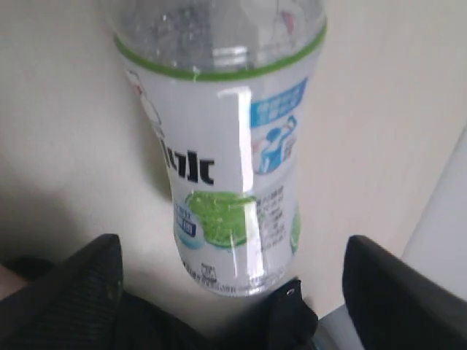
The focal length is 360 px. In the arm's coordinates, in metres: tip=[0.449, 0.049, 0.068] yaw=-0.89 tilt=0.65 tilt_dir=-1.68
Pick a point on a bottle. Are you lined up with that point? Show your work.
Bottle: pixel (220, 69)
Where the gripper would land, going straight down: (196, 192)
Error right in the picture ≈ 0.006 m
Error up in the picture ≈ 0.057 m
Picture right, in the arm's axes = (cos(yaw), sin(yaw)) = (cos(-0.89), sin(-0.89)) = (0.629, -0.777)
Picture up, in the arm's axes = (-sin(yaw), cos(yaw)) = (0.777, 0.629)
Move = error right × picture right + error up × picture up = 0.006 × (0.629, -0.777) + 0.057 × (0.777, 0.629) = (0.048, 0.031) m
New position = tip + move = (0.449, 0.049) + (0.048, 0.031) = (0.497, 0.080) m
Length of the move = √(0.048² + 0.031²) = 0.057 m
Lined up (within 0.02 m)? 0.057 ≥ 0.02, so no
